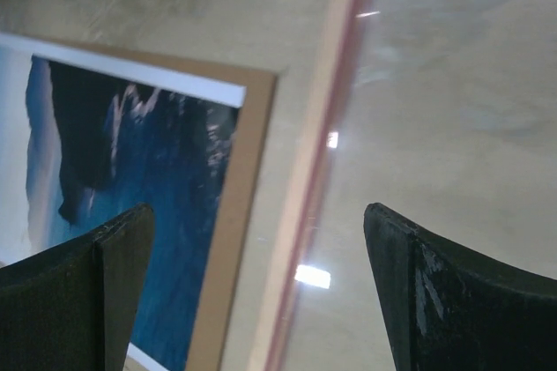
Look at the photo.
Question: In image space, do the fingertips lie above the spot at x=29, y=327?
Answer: Yes.

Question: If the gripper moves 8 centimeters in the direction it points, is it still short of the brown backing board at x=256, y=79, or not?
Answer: Yes.

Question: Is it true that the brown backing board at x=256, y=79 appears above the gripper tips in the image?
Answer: Yes.

